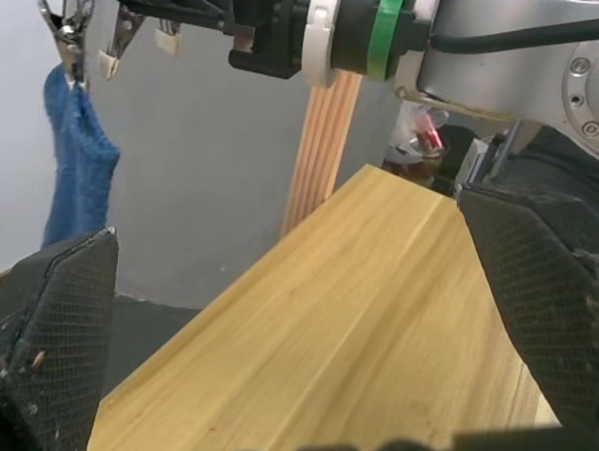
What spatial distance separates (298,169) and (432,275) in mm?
163

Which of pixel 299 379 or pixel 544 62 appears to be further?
pixel 299 379

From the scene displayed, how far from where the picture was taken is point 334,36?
0.201m

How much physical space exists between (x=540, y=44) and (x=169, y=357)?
27.3 centimetres

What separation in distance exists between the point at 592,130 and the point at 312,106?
0.314 m

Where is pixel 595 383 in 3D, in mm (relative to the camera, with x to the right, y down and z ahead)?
(38, 20, 73)

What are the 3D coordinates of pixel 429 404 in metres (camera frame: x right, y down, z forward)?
(0.084, 0.116, 0.358)

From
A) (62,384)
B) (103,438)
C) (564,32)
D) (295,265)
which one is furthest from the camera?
(295,265)

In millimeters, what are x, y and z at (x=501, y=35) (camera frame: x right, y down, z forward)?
(69, -65, 182)

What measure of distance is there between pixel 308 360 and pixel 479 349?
12.9 centimetres

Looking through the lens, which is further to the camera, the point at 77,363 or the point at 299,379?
the point at 299,379

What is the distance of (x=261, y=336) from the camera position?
370 millimetres

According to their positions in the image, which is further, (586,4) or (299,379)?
(299,379)

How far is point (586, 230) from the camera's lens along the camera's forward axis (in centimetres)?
8.0

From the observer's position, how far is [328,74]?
21.6cm

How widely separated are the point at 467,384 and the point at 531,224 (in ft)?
1.045

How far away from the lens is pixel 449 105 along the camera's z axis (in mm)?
215

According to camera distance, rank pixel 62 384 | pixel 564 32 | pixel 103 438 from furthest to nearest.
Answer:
pixel 103 438 → pixel 564 32 → pixel 62 384

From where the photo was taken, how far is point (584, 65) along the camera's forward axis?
7.51 inches

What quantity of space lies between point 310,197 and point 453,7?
34.8 centimetres

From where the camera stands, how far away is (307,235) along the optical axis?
464 mm

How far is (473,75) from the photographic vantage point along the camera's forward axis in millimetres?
201

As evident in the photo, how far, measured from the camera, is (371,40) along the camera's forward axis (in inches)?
7.78
